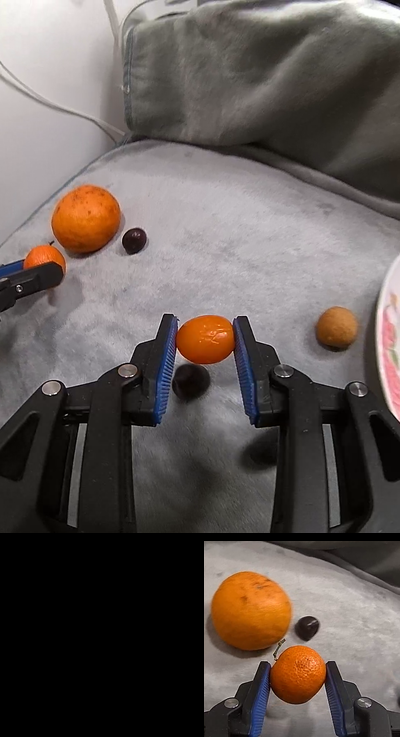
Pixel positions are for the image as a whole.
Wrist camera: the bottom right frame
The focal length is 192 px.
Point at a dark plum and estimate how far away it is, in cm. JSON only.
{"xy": [308, 628], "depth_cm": 19.1}
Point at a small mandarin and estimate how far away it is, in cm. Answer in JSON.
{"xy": [297, 679], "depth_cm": 10.0}
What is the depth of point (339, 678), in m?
0.100
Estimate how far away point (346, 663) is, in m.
0.191
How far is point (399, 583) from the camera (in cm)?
35.1
